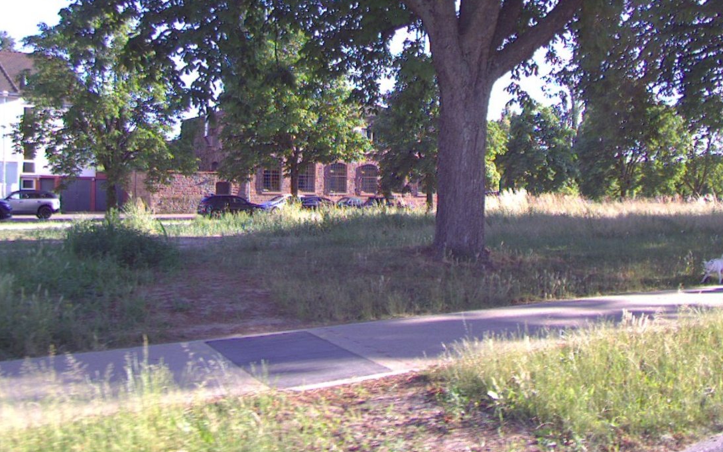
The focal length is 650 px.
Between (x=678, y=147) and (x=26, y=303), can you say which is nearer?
(x=26, y=303)

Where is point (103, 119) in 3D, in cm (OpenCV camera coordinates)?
(-1283, -505, 3152)

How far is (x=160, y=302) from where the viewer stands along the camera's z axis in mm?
6941

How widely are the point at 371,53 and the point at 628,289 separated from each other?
758 centimetres

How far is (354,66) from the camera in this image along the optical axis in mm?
15186

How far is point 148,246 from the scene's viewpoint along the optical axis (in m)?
9.65

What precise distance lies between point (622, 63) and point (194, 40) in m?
10.0

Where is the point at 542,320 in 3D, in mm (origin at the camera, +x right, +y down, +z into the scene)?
(1935, 968, 7221)

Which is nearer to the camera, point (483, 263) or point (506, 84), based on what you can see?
point (483, 263)

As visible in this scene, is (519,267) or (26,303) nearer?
(26,303)

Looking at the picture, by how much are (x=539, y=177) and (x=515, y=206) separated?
2261 centimetres

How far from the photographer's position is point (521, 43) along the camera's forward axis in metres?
10.6

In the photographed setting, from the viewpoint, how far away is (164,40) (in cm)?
1042

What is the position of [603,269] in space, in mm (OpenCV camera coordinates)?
(3722, 640, 10380)

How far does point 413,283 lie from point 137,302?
3577mm

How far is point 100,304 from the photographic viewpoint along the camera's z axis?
6.53 meters

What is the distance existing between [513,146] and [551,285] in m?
39.8

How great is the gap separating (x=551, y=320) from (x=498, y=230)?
960 centimetres

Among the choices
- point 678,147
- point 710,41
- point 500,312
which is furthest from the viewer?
point 678,147

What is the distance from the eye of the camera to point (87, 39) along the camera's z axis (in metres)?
9.63

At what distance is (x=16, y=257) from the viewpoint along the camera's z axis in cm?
870

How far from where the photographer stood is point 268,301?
7.45 m

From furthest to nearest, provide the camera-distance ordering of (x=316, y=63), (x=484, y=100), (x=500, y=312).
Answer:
1. (x=316, y=63)
2. (x=484, y=100)
3. (x=500, y=312)
